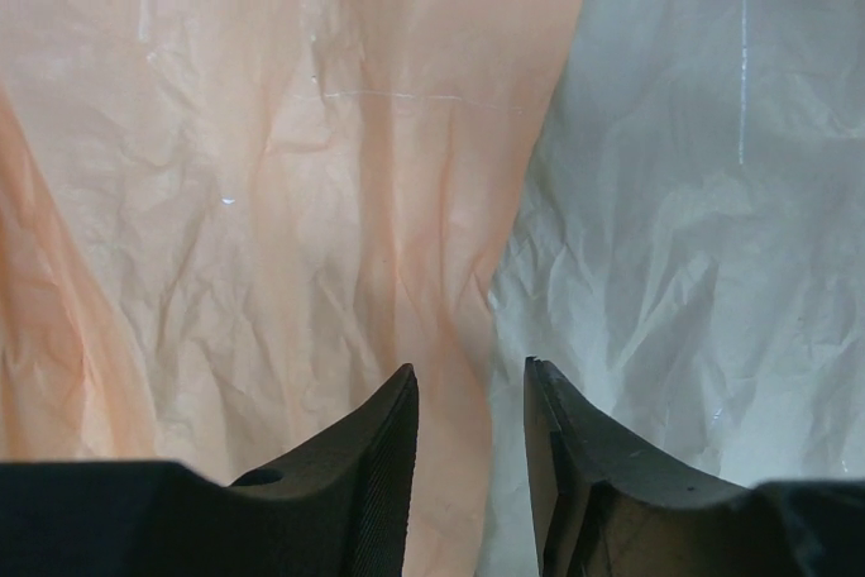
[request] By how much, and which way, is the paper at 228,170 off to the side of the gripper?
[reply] left 7.4 centimeters
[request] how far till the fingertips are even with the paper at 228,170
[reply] 5.3 centimeters
